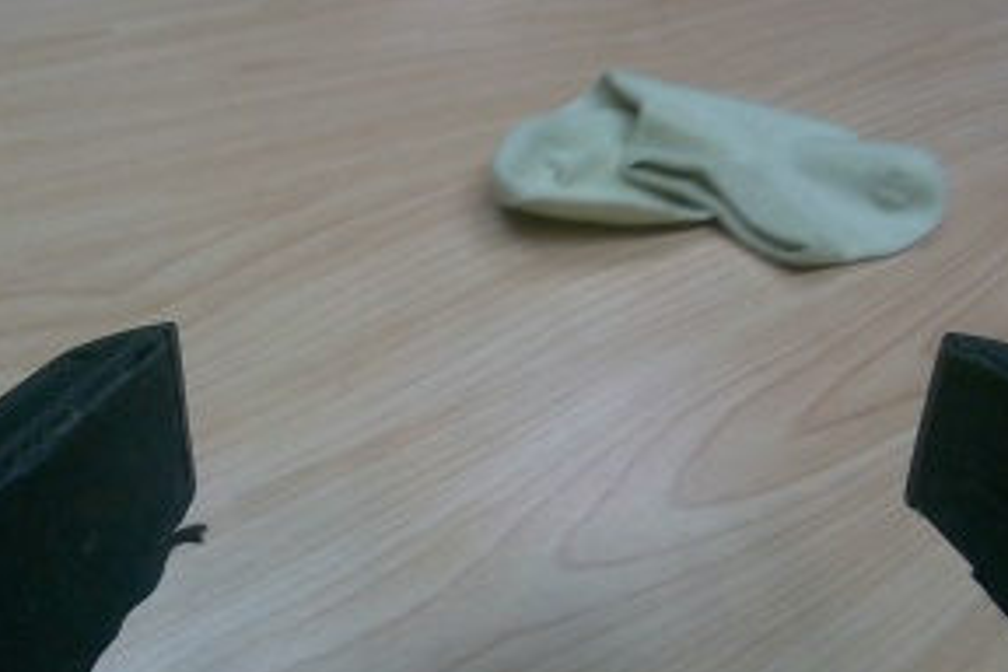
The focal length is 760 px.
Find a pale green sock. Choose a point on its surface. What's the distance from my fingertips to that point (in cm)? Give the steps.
Where the fingertips would meet: pixel (544, 383), depth: about 11.4 cm
Pale green sock: pixel (656, 152), depth: about 23.6 cm
Forward = object depth - fingertip depth = 23.6 - 11.4 = 12.2 cm
Right of the fingertips: about 4.5 cm
Down from the fingertips: about -6.4 cm
Total distance = sqrt(forward^2 + right^2 + down^2) = sqrt(12.2^2 + 4.5^2 + (-6.4)^2) = 14.5 cm
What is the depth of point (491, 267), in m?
0.21
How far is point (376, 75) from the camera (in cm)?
29.1
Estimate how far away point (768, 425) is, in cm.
17.3
